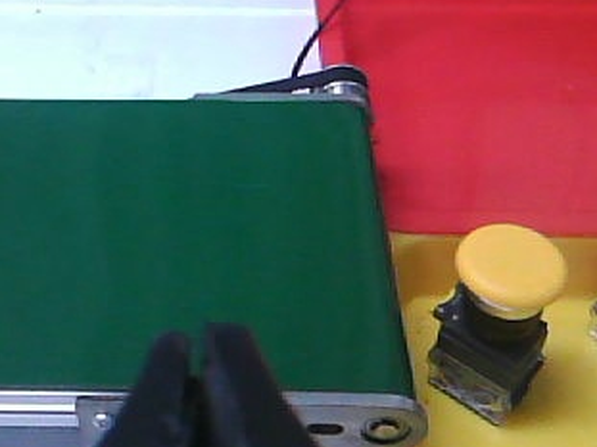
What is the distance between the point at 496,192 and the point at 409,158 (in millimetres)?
46

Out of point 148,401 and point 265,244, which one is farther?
point 265,244

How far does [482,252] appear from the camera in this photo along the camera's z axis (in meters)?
0.353

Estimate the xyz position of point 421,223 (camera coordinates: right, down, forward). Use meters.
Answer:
(0.054, 0.000, 0.428)

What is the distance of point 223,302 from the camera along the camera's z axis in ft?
1.114

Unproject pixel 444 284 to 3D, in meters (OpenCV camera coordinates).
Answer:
(0.064, 0.027, 0.434)

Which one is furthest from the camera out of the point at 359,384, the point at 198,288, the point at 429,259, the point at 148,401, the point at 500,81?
the point at 500,81

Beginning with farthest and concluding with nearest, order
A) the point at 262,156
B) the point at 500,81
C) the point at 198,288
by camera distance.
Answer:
the point at 500,81, the point at 262,156, the point at 198,288

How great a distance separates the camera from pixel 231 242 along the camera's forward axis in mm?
359

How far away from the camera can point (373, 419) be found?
12.54 inches

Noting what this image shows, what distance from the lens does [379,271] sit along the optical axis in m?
0.355

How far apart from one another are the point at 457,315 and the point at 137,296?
0.407ft

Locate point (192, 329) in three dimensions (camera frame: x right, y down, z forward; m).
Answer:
(-0.037, 0.037, 0.330)

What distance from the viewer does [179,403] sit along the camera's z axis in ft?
0.305

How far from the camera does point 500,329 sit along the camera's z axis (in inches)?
14.04

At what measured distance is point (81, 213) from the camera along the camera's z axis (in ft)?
1.191

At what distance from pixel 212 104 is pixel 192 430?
12.97 inches

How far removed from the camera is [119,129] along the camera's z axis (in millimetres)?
396

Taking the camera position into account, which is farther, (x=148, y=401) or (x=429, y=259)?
(x=429, y=259)

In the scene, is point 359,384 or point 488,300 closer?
point 359,384

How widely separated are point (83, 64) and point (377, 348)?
0.296m

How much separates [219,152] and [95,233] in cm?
6.6

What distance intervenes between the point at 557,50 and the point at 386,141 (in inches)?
5.29
